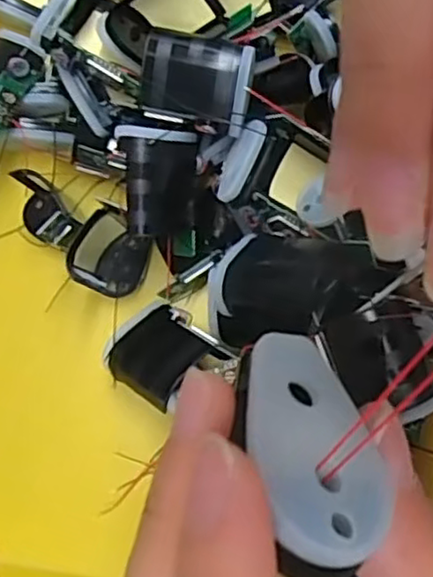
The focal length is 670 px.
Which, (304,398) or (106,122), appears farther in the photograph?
(106,122)

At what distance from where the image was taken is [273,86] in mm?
272

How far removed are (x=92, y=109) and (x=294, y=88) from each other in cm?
8.5

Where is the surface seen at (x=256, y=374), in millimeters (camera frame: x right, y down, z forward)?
(6, 13, 106)

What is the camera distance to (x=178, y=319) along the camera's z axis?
0.286 metres

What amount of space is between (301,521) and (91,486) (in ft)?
0.786

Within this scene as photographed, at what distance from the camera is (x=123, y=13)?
26.2 centimetres

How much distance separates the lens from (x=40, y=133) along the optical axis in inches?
11.84

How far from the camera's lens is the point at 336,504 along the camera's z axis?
96 mm

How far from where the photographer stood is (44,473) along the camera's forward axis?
1.065 ft

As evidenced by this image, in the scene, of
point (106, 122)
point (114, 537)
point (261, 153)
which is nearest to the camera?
point (261, 153)

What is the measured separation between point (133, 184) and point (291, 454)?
0.570 ft

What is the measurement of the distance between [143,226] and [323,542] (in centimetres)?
17.9

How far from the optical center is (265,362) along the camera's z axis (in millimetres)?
108

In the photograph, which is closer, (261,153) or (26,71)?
(261,153)

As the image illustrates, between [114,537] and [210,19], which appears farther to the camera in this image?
[114,537]

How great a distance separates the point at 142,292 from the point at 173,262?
20mm

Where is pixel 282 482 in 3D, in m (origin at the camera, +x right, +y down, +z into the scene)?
(0.009, 0.026, 0.095)

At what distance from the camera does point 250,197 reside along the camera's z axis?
250 millimetres

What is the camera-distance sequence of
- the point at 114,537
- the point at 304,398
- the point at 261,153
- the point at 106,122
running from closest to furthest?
the point at 304,398 → the point at 261,153 → the point at 106,122 → the point at 114,537

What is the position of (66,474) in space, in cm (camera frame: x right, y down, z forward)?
(-6.7, 8.3, 32.1)

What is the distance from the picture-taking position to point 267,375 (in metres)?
0.107

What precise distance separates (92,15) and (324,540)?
0.243m
